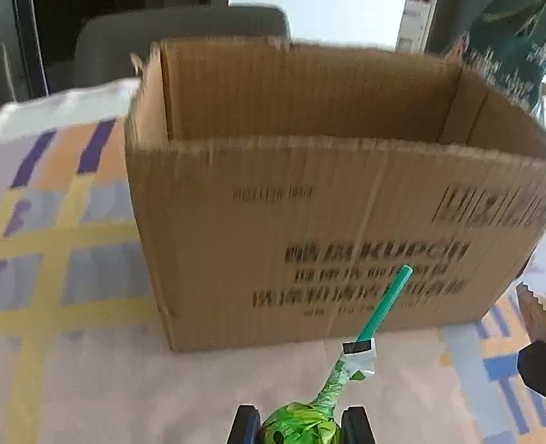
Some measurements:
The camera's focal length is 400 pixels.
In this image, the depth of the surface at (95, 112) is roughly 0.518 m.
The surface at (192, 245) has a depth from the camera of 0.176 m.
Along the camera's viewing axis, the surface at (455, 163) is 0.161 m out.
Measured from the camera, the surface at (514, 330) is 0.268 m away.
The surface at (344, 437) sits 0.100 m from the camera.
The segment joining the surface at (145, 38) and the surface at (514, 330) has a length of 0.664 m.
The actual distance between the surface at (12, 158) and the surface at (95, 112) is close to 0.134 m.
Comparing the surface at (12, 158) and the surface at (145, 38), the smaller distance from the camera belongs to the surface at (12, 158).
